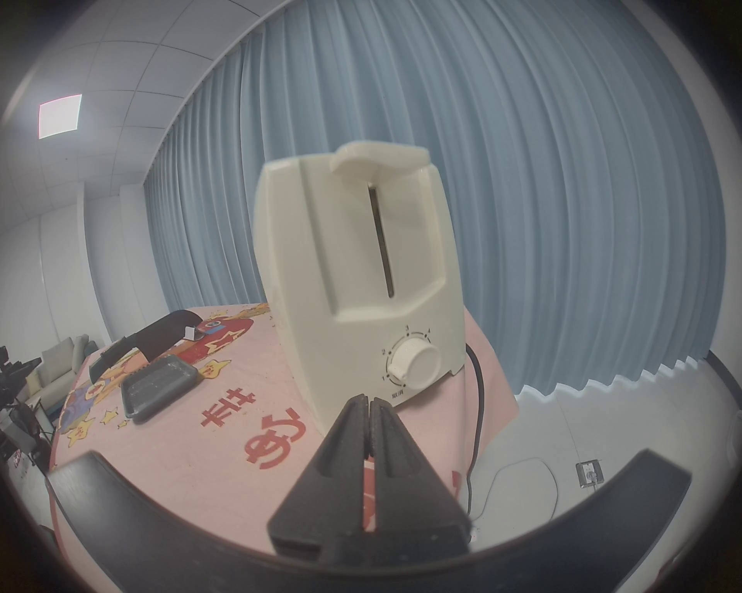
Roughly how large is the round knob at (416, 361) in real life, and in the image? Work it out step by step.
Real size ≈ 2.7 cm
Edge pixels: (403, 382), (430, 343)
Size in pixels = √((430 - 403)² + (382 - 343)²) = 47 px
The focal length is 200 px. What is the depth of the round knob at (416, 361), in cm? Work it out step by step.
Distance from the camera = focal length · real size / size in pixels = 200 · 2.7 / 47 = 11.5 cm
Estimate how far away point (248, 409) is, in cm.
14.0
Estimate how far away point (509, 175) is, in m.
0.638
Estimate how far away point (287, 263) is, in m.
0.088
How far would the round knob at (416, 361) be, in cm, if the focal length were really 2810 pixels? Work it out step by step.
Distance from the camera = focal length · real size / size in pixels = 2810 · 2.7 / 47 = 161.4 cm
